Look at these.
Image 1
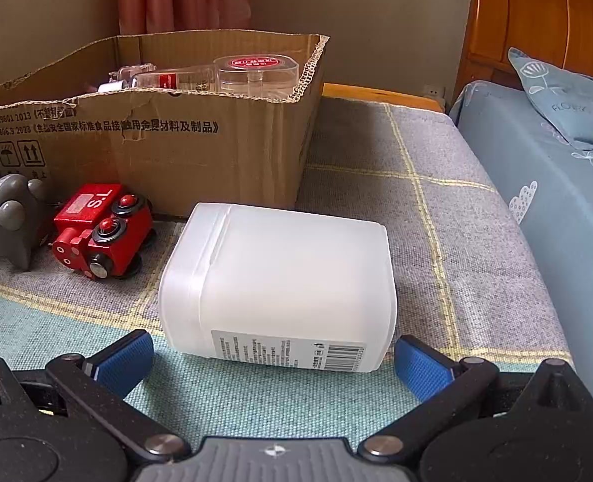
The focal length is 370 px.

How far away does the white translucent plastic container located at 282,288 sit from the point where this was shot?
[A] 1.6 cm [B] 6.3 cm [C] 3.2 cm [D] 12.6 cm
[D]
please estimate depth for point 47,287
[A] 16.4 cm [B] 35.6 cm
[A]
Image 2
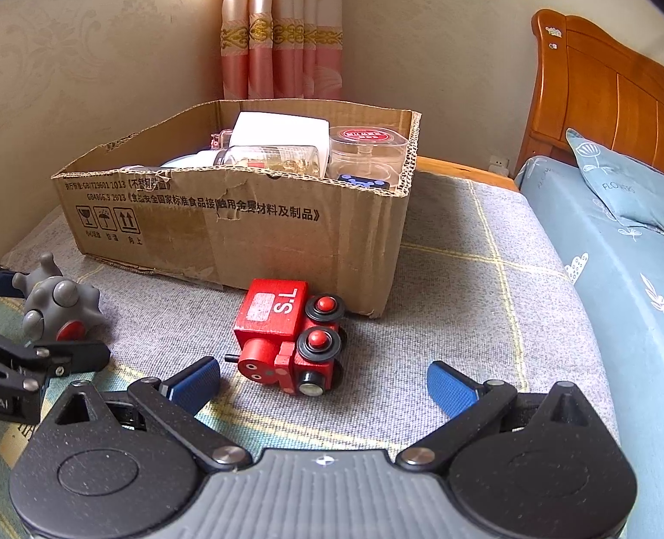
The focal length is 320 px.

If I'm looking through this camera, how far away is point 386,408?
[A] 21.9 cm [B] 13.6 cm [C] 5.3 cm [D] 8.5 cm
[B]
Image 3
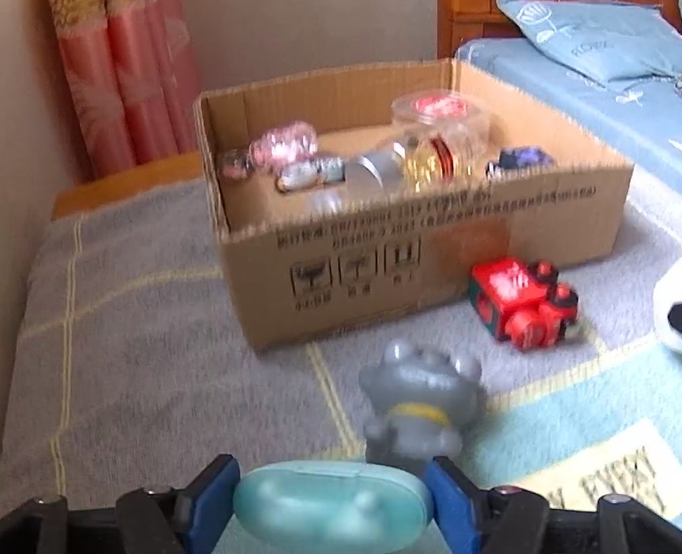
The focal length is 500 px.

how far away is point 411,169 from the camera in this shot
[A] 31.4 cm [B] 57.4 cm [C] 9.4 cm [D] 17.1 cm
[A]
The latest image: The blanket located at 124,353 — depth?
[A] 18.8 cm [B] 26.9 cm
[B]
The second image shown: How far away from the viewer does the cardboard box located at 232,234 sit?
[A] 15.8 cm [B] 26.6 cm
[A]
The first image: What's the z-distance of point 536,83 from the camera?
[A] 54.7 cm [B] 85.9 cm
[B]
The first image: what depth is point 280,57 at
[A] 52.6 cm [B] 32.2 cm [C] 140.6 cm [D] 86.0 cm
[B]
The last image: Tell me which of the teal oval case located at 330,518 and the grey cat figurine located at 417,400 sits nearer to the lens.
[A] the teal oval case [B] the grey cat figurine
[A]
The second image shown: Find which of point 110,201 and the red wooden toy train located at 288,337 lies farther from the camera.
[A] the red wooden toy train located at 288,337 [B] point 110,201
[B]
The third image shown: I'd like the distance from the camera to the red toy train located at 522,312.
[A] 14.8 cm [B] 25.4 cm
[B]
